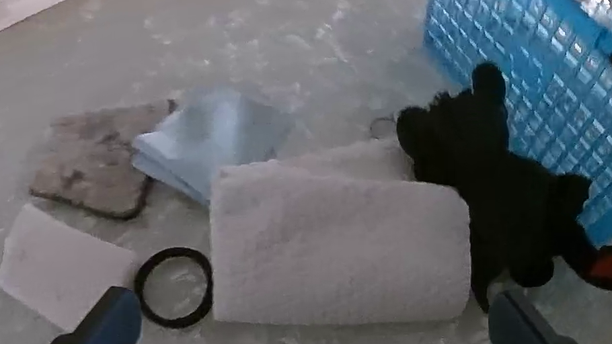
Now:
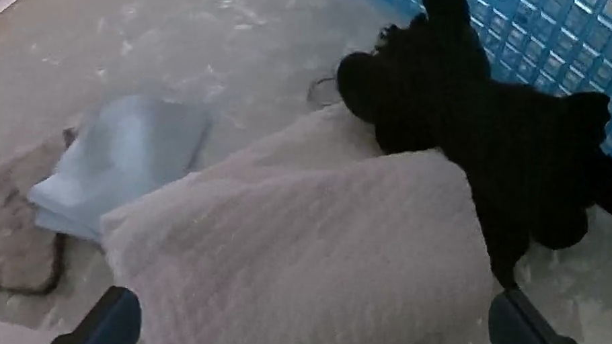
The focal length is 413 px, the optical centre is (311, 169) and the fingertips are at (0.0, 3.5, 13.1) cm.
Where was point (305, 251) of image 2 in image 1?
[345, 232]
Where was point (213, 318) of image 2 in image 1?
[271, 259]
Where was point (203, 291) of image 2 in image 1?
[270, 238]
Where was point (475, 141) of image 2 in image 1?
[482, 189]
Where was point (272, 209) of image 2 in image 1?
[329, 197]
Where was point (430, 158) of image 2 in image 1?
[448, 192]
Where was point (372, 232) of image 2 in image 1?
[393, 231]
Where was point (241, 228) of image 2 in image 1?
[306, 203]
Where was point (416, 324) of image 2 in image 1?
[408, 304]
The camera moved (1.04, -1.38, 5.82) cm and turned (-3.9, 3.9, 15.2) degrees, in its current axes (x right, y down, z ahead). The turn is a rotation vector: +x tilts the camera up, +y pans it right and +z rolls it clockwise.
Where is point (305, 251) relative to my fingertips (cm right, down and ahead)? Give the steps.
Same point in image 1: (345, 232)
Lens distortion: small
With the camera's turn undone = (345, 232) rotated by (3.9, -3.9, -15.2) degrees = (328, 196)
Disparity in y = 196 - 251 = -55 px
Pixels from centre = 196 - 169 = 27 px
Depth = (focal length × move down - pixels from centre × move ahead) / disparity = (413 × (-1.38) - 27 × 5.82) / (-55) = (-569.94 - 157.14) / (-55) = -727.08 / (-55) = 13.2 cm
Right of the camera = (x - centre x) × depth / focal length = (305 - 311) × 13.2 / 413 = -0.2 cm
Down from the camera = (y - centre y) × depth / focal length = (251 - 169) × 13.2 / 413 = 2.6 cm
Offset = (right, down, depth) - fingertips = (-0.2, 2.6, 13.2) - (0.0, 3.5, 13.1) = (-0.2, -0.9, 0.1) cm
If I closed now, would that point be between the fingertips? yes
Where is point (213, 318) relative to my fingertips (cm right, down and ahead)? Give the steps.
Same point in image 1: (271, 259)
Lens distortion: too large to triangulate
Depth by eye ≈ 12.1 cm
Right of the camera ≈ -3.1 cm
Down from the camera ≈ 4.7 cm
Offset = (right, down, depth) - fingertips = (-3.1, 4.7, 12.1) - (0.0, 3.5, 13.1) = (-3.1, 1.2, -1.0) cm
If I closed now, would that point be between the fingertips? maybe
